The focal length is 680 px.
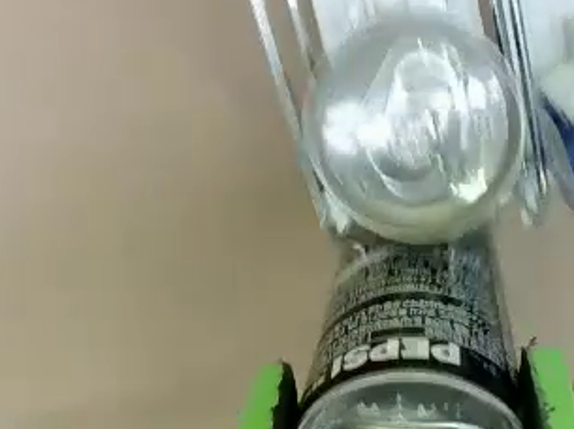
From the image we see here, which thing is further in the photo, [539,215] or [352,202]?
[539,215]

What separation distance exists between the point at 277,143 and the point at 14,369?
220 millimetres

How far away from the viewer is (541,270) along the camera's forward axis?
0.306m

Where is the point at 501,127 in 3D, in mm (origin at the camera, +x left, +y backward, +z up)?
(-50, -155, 21)

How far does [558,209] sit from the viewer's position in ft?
0.962

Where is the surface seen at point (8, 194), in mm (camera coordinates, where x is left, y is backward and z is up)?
(144, -332, 10)

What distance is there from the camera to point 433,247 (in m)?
0.178

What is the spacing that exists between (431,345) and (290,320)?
0.208 m

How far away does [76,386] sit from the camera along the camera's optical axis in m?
0.381

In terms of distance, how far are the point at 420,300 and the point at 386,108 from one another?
1.78 inches

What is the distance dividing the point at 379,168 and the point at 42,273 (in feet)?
0.809

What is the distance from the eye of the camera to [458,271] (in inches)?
6.68

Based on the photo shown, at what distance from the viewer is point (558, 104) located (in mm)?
227

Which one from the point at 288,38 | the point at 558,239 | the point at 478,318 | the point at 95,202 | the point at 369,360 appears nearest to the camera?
the point at 369,360

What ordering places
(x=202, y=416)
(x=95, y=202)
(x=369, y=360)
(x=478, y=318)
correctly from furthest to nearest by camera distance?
(x=202, y=416) > (x=95, y=202) > (x=478, y=318) > (x=369, y=360)

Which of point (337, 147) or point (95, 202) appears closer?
point (337, 147)

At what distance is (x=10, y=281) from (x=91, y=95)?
123mm

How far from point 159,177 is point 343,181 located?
16.7 centimetres

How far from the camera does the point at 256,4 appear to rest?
0.274 m

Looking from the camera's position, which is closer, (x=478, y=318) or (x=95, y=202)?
(x=478, y=318)

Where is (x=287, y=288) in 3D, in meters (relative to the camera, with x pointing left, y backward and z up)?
(0.000, -0.330, -0.036)

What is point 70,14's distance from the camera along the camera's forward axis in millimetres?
288

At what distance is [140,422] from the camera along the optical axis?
1.262 ft
